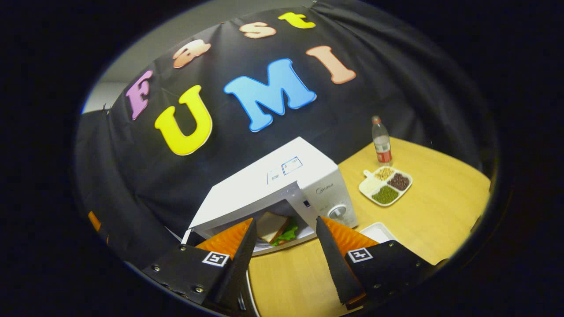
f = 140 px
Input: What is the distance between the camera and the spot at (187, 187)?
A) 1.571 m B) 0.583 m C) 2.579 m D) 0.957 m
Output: B
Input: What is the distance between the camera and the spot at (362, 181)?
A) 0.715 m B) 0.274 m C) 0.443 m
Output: C
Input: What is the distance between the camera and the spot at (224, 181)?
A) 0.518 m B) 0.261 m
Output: A
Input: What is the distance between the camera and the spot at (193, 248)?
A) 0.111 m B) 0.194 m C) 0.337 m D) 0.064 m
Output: D
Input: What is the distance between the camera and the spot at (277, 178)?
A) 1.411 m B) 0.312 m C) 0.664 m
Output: B
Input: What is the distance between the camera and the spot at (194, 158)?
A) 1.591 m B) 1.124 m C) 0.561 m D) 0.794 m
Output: C
